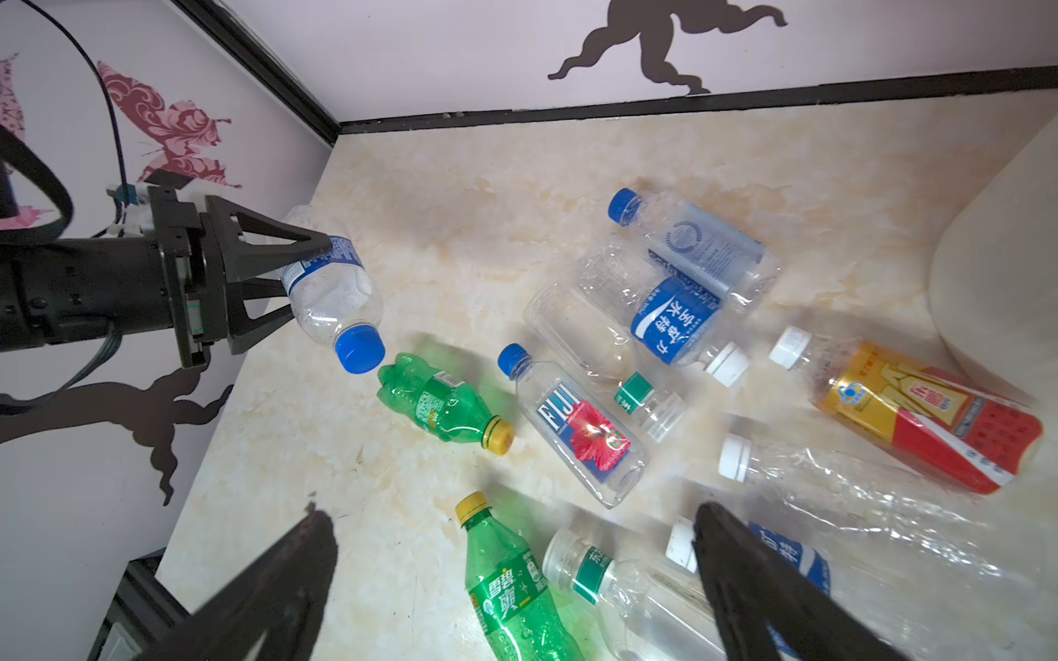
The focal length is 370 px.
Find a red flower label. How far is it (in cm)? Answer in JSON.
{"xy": [600, 444], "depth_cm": 30.9}
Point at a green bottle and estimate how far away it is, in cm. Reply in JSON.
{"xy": [527, 634], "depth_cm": 28.1}
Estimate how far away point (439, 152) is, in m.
0.561
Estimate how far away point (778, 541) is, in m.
0.250
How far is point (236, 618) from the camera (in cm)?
6.3
